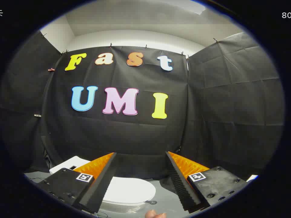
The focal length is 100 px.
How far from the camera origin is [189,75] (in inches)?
42.69

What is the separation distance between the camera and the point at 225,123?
617 millimetres

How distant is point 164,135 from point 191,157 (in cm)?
46.5

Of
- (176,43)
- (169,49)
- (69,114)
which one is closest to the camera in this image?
(69,114)

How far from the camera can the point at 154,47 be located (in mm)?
1104

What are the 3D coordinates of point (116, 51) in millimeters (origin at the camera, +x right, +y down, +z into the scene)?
(-367, -849, 996)

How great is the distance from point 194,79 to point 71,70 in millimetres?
1528

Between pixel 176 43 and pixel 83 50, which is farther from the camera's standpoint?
pixel 176 43

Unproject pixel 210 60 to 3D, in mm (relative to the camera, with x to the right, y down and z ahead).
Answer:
(706, -603, 749)

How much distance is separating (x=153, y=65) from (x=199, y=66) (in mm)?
563

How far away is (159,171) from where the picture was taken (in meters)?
1.002

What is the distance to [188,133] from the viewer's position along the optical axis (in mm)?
1031

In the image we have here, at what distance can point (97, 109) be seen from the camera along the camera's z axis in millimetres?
928

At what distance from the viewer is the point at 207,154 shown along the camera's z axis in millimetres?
721

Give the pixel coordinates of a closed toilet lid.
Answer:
(128, 190)

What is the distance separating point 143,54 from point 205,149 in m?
1.436

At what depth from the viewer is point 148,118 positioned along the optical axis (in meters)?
1.008

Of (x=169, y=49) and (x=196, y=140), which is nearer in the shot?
(x=196, y=140)
